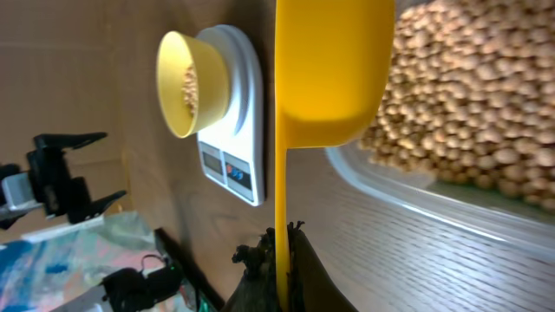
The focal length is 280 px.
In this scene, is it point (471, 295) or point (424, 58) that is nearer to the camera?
point (424, 58)

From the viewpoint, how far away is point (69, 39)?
88.2 cm

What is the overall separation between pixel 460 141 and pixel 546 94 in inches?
1.40

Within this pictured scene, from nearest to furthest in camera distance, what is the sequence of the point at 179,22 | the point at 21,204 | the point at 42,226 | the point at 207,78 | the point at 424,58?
the point at 424,58, the point at 207,78, the point at 21,204, the point at 179,22, the point at 42,226

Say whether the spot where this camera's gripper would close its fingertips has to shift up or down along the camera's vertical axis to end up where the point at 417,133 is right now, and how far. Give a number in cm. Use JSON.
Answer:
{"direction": "up", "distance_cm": 4.6}

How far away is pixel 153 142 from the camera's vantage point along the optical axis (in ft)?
2.361

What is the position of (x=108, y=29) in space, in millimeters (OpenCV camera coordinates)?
(-550, -414, 924)

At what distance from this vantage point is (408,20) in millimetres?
143

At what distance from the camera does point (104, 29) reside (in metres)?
0.931

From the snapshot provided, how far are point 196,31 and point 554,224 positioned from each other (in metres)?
0.463

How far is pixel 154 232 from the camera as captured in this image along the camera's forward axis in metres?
0.810

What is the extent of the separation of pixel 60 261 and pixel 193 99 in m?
1.034

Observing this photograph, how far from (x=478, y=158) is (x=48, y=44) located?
112.3 centimetres

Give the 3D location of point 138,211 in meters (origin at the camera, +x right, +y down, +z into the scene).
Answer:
(-0.497, 0.209, 1.020)

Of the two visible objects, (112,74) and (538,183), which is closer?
(538,183)

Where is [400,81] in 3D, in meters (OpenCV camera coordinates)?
(0.068, -0.040, 0.153)

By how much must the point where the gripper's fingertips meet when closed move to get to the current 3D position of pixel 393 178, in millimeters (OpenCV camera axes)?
(64, -22, 57)

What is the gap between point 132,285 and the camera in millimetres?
570

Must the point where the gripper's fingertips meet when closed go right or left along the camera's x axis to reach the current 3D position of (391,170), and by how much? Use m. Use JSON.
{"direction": "right", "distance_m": 0.066}

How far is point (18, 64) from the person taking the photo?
0.825 metres

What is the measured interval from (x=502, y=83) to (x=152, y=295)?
675mm

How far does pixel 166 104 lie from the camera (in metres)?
0.369

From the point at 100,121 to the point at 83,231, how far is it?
419mm

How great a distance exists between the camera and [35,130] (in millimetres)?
878

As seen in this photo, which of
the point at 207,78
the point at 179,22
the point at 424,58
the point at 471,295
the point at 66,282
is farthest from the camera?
the point at 66,282

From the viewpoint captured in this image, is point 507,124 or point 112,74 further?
point 112,74

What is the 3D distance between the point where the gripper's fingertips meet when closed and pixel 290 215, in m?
0.239
